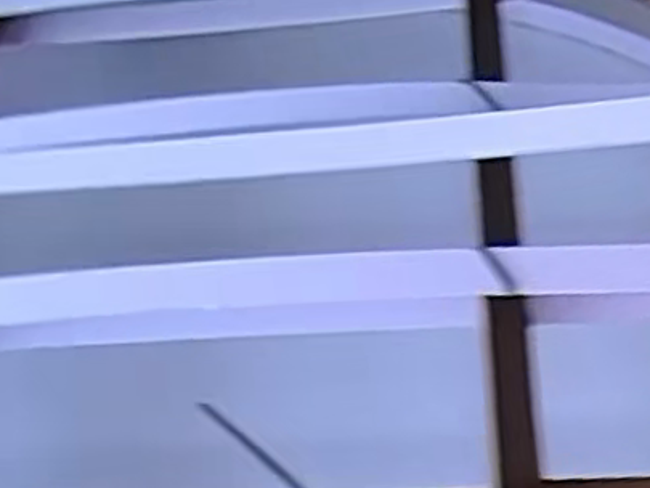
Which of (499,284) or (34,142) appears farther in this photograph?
(34,142)

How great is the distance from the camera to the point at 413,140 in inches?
22.00

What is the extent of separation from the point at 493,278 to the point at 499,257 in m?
0.012

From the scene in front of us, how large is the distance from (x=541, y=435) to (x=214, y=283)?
0.191 metres

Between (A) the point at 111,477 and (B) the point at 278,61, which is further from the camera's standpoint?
(B) the point at 278,61

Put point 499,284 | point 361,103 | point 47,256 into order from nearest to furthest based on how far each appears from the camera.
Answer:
point 499,284 → point 361,103 → point 47,256

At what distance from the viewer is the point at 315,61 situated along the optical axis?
0.726m

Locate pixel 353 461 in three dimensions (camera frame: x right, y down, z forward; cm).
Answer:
(1.6, 11.9, 60.1)

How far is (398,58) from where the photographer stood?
0.717 m

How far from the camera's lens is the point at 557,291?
52.5 centimetres

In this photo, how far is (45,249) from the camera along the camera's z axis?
66.7 centimetres

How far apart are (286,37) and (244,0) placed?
3.7 centimetres

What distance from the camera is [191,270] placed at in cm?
54.4

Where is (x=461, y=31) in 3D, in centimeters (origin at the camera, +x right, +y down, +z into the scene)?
(8.8, -13.8, 70.0)

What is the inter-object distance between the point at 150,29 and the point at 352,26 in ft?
0.425

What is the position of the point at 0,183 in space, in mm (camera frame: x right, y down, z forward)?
(-173, -33, 599)

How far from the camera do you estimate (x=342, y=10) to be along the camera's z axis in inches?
27.40

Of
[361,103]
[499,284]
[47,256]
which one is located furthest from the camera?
[47,256]

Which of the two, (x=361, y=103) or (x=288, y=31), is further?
(x=288, y=31)

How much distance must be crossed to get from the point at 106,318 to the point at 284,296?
3.58 inches

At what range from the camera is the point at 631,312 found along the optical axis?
1.761 feet

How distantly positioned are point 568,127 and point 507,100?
6.9 cm

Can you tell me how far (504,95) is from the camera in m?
0.603
